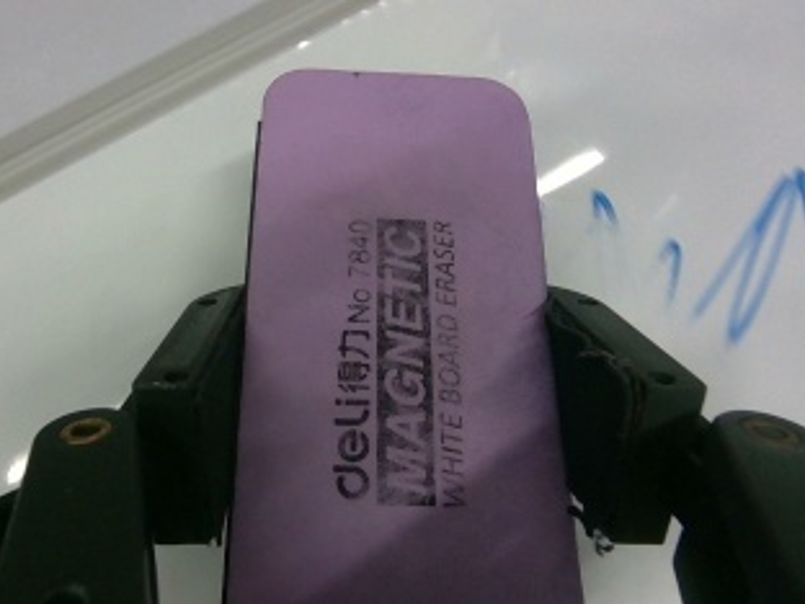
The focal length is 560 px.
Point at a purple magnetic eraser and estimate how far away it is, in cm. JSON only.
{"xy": [401, 522], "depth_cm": 7.6}
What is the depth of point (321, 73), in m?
0.098
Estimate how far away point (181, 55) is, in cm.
15.4
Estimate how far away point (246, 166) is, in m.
0.141
